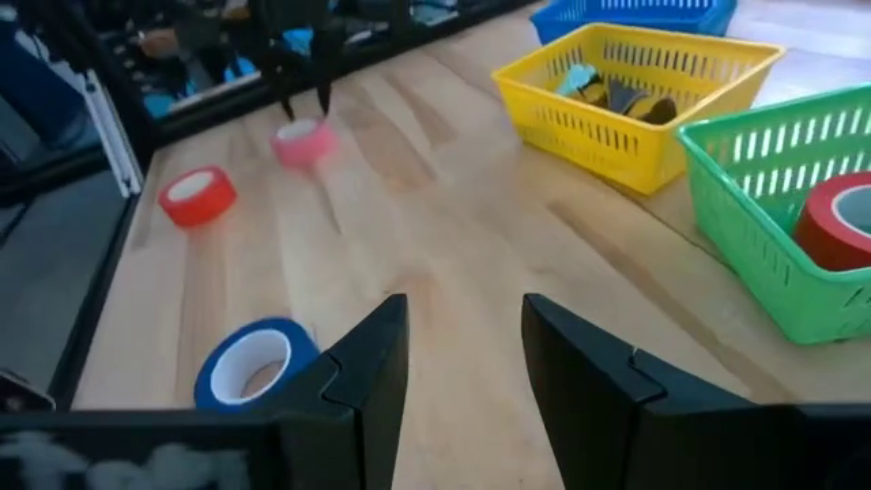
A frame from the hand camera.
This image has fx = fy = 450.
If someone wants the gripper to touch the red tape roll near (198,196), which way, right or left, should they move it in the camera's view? left
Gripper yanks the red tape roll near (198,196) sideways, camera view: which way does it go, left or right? right
